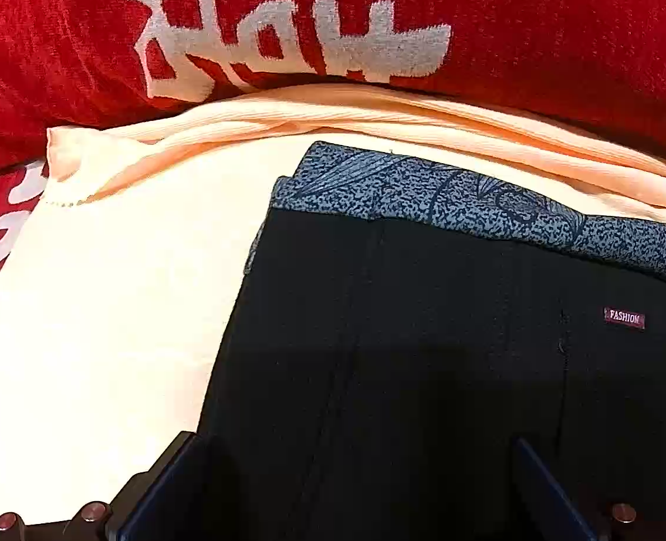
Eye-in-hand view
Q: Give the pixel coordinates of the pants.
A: (470, 399)
